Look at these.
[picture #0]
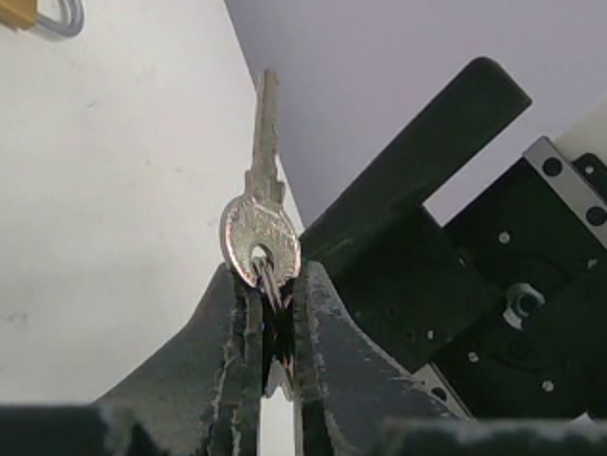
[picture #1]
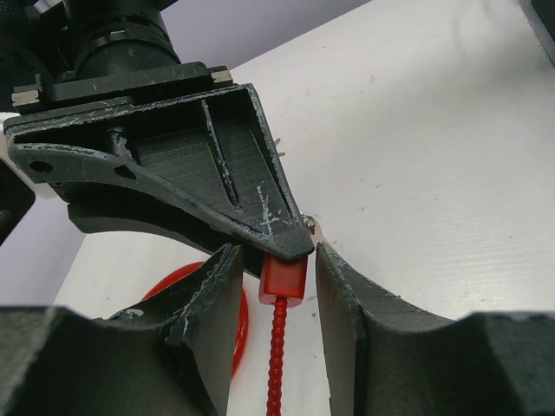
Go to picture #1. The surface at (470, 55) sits 371 mm from the camera.
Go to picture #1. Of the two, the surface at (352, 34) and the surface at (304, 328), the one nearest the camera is the surface at (304, 328).
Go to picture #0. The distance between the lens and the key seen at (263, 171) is 131 mm.
